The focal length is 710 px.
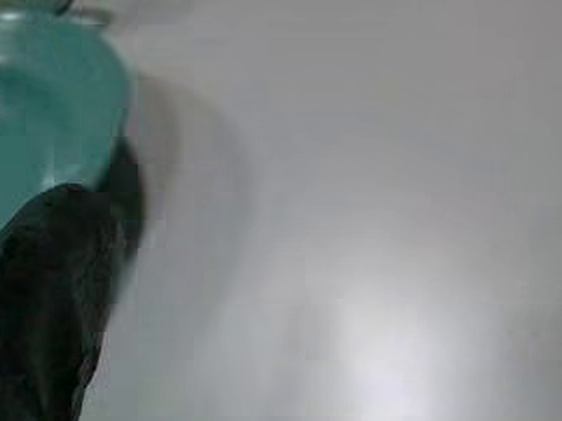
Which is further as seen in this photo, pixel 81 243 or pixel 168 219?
pixel 168 219

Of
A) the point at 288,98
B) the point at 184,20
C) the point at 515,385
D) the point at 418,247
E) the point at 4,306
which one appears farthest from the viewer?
the point at 184,20

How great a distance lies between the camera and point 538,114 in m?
0.243

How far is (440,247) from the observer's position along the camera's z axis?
0.207m

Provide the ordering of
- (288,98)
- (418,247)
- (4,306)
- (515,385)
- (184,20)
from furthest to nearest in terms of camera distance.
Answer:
(184,20)
(288,98)
(418,247)
(515,385)
(4,306)

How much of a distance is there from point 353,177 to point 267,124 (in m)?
0.046

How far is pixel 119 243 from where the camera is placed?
10.4 centimetres

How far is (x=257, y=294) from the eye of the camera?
0.208 metres

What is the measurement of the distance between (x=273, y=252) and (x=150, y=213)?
0.048 m

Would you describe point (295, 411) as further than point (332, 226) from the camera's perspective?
No

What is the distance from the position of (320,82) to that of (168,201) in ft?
0.265

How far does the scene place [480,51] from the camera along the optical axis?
278 millimetres

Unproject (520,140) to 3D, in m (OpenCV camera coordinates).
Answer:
(0.080, -0.023, 0.234)

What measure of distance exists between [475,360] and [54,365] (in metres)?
0.124

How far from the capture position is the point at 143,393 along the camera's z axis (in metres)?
0.190

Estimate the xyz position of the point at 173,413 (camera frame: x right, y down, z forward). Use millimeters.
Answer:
(-27, 50, 184)

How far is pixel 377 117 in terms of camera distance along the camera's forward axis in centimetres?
25.8

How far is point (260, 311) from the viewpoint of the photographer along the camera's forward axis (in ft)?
0.664

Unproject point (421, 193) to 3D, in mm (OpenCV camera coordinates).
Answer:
(44, -6, 225)

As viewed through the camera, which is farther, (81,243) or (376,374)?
(376,374)

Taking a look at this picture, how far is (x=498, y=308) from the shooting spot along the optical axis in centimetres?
18.8

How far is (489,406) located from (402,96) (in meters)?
0.130
